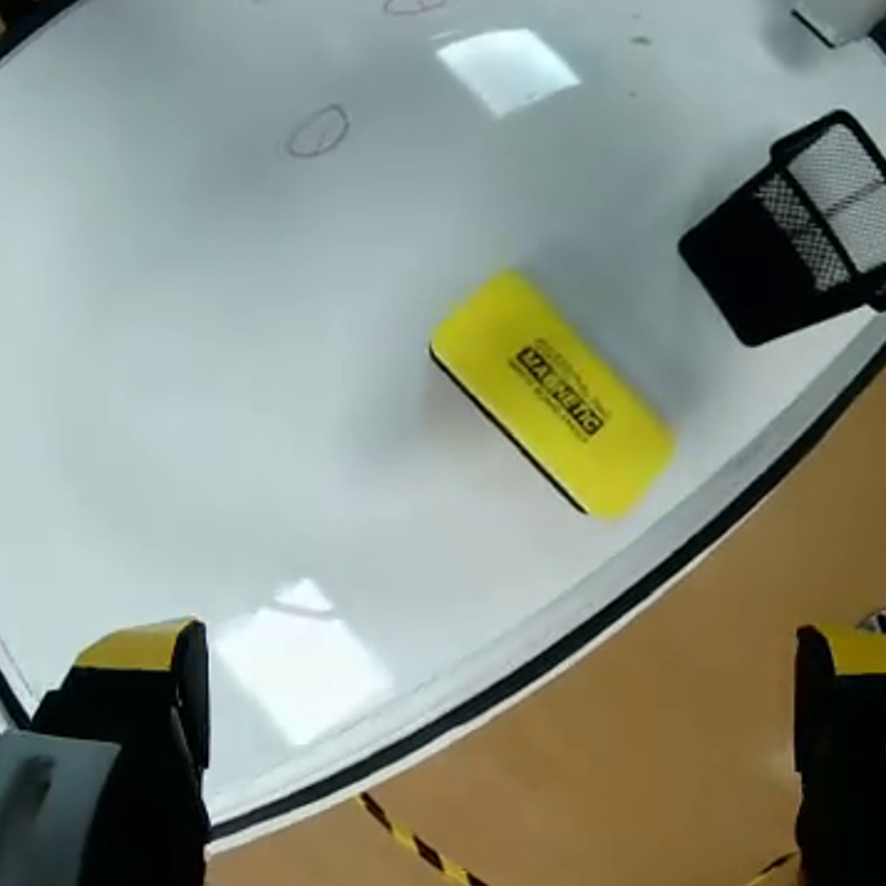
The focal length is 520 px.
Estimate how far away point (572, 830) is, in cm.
94.1
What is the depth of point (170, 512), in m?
0.207
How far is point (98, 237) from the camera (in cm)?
21.5
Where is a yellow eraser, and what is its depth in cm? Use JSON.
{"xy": [507, 346], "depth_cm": 21.3}
